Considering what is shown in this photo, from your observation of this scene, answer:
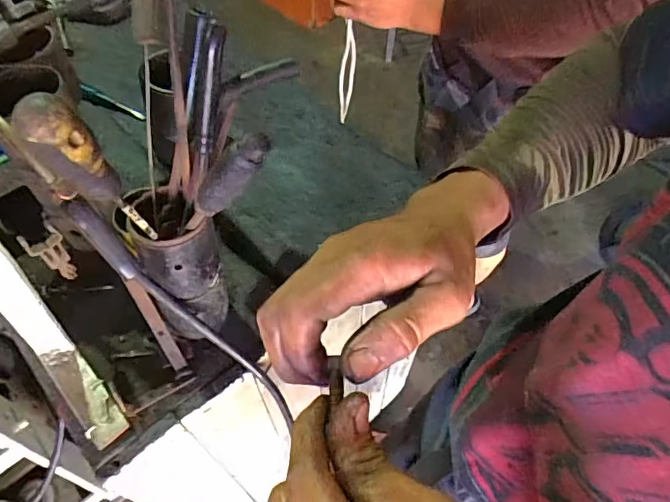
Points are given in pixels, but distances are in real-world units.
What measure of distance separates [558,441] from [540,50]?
543 millimetres

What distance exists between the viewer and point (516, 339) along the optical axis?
1.497ft

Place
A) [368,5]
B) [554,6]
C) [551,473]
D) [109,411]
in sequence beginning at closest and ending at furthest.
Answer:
[551,473]
[109,411]
[554,6]
[368,5]

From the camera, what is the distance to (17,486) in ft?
3.915

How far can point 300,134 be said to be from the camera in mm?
839

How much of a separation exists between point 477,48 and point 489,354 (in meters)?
0.448

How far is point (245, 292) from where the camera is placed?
2.146 ft

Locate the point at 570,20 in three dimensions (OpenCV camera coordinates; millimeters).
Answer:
(282, -278, 653)

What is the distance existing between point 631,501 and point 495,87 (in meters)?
0.693

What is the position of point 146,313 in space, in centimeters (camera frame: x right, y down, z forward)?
(-20.9, 6.9, 56.3)

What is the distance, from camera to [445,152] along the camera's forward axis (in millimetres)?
1033

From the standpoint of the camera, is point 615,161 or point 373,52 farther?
point 373,52

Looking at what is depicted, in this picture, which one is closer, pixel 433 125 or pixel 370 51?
pixel 433 125

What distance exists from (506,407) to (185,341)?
374 millimetres

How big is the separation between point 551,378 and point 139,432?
0.419 m

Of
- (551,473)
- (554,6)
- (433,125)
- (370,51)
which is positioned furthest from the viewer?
(370,51)

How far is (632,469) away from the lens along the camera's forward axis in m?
0.257

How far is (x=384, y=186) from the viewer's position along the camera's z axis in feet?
2.560

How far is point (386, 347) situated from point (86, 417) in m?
0.418

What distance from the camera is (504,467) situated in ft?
1.155

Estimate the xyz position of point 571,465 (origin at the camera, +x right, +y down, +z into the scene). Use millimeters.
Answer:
(129, 118, 297)

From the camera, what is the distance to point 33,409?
973 mm

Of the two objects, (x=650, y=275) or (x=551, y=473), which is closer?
(x=650, y=275)
